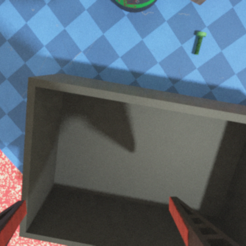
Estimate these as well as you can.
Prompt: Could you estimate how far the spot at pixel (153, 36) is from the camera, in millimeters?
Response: 184 millimeters

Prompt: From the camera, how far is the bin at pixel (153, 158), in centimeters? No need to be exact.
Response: 21 centimeters

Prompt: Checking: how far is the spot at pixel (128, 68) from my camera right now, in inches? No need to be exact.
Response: 8 inches

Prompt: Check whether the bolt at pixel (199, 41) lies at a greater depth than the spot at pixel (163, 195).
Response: no

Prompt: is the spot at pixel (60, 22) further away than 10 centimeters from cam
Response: yes

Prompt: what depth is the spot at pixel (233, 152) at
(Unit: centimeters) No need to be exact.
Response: 21 centimeters

